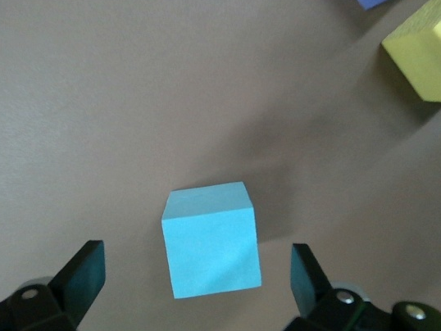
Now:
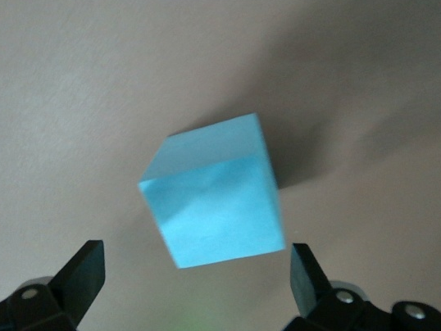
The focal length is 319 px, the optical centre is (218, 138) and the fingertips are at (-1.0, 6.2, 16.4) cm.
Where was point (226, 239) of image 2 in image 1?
[218, 274]
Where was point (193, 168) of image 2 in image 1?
[204, 214]
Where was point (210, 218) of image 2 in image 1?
[209, 255]
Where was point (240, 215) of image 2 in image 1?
[232, 255]
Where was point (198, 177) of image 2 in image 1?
[208, 221]
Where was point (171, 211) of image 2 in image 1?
[181, 247]
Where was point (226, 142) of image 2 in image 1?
[226, 199]
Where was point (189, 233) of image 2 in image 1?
[190, 267]
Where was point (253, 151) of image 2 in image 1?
[250, 206]
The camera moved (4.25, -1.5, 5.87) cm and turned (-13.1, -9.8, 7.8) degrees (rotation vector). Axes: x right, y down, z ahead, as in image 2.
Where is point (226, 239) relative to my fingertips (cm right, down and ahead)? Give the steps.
In image 1: (218, 274)
Lens distortion: small
Without the rotation = (218, 274) rotated by (13.1, 9.8, -7.8) degrees = (284, 191)
Disparity in x = 284 - 226 = 58 px
Pixels from centre = 284 - 218 = 66 px
Depth = (focal length * move right - pixels from centre * move ahead) / disparity = (319 * 4.25 - 66 * 5.87) / 58 = (1355.75 - 387.42) / 58 = 968.33 / 58 = 16.7 cm
Right of the camera = (x - centre x) * depth / focal length = (226 - 218) * 16.7 / 319 = 0.4 cm
Down from the camera = (y - centre y) * depth / focal length = (239 - 138) * 16.7 / 319 = 5.3 cm
Offset = (right, down, depth) - fingertips = (0.4, 5.3, 16.7) - (-1.0, 6.2, 16.4) = (1.4, -0.9, 0.3) cm
Would closing now pinch that exact spot? yes
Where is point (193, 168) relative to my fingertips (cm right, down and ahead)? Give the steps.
In image 1: (204, 214)
Lens distortion: small
Without the rotation = (204, 214) rotated by (13.1, 9.8, -7.8) degrees = (264, 138)
Disparity in x = 264 - 193 = 71 px
Pixels from centre = 264 - 218 = 46 px
Depth = (focal length * move right - pixels from centre * move ahead) / disparity = (319 * 4.25 - 46 * 5.87) / 71 = (1355.75 - 270.02) / 71 = 1085.73 / 71 = 15.3 cm
Right of the camera = (x - centre x) * depth / focal length = (193 - 218) * 15.3 / 319 = -1.2 cm
Down from the camera = (y - centre y) * depth / focal length = (168 - 138) * 15.3 / 319 = 1.4 cm
Offset = (right, down, depth) - fingertips = (-1.2, 1.4, 15.3) - (-1.0, 6.2, 16.4) = (-0.2, -4.8, -1.1) cm
Would closing now pinch that exact spot? no
